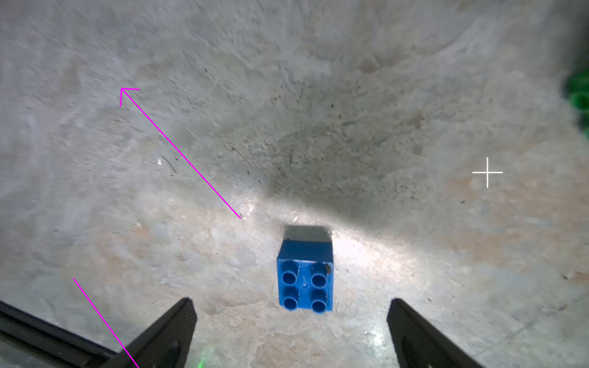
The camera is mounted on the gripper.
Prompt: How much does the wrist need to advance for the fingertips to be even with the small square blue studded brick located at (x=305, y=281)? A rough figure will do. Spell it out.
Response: Two centimetres

